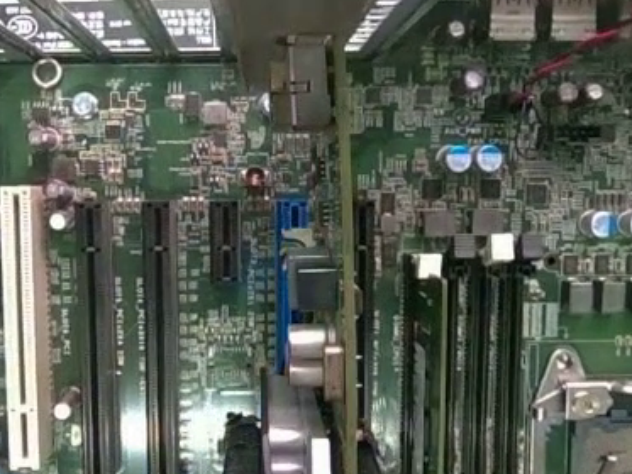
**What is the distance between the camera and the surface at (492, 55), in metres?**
Around 0.211 metres.

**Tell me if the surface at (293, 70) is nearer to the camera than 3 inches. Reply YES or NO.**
NO.

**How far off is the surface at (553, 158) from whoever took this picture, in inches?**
The camera is 8.5 inches from the surface at (553, 158).

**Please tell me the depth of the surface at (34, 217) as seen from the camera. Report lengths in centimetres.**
Somewhere near 19.1 centimetres.

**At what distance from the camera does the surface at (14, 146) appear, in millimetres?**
The camera is 199 millimetres from the surface at (14, 146).

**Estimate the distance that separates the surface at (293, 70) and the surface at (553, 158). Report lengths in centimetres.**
About 12.2 centimetres.

